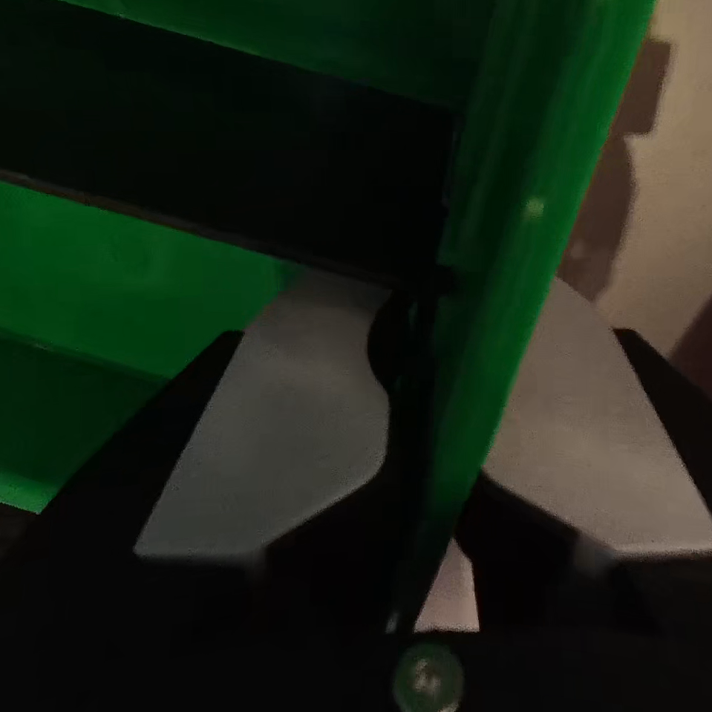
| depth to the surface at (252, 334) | 10 centimeters |
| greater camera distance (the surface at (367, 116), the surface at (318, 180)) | The surface at (367, 116) |
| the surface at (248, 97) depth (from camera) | 12 centimeters |
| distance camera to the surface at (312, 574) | 7 centimeters |
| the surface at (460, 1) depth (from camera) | 12 centimeters |
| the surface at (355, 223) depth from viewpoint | 10 centimeters |
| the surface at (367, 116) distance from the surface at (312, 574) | 9 centimeters |
